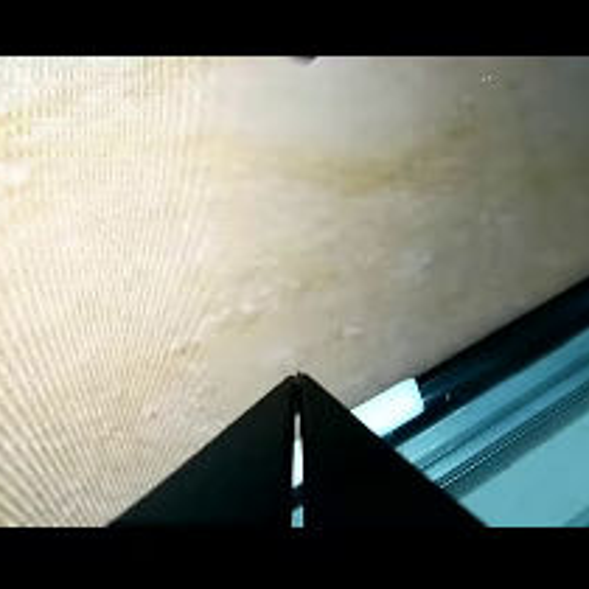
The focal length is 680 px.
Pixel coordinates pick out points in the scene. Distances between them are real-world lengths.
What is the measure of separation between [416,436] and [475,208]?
0.404 ft

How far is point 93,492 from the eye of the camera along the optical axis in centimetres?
29.0

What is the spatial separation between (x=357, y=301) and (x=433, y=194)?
2.57 inches

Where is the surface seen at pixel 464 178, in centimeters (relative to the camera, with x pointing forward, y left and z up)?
(34.2, -8.5, 5.9)

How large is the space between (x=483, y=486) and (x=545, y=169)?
7.02 inches

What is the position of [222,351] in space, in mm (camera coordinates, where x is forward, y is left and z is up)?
(303, 32, -26)

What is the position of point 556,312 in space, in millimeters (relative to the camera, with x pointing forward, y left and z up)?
(390, -150, -10)

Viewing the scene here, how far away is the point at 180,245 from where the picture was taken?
0.28 m

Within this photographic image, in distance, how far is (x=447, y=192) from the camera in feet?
1.11

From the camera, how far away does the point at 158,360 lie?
0.956 feet

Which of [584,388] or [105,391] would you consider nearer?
[105,391]

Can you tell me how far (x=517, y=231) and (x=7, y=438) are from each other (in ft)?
0.89

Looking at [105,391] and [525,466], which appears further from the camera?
[525,466]

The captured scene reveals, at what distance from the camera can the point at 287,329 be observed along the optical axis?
0.32m

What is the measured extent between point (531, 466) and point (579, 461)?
0.04m

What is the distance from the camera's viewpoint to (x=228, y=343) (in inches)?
11.95

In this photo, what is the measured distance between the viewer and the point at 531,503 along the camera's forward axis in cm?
39.9

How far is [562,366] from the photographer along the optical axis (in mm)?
404

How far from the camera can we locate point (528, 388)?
394mm

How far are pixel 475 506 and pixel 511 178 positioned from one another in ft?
0.60
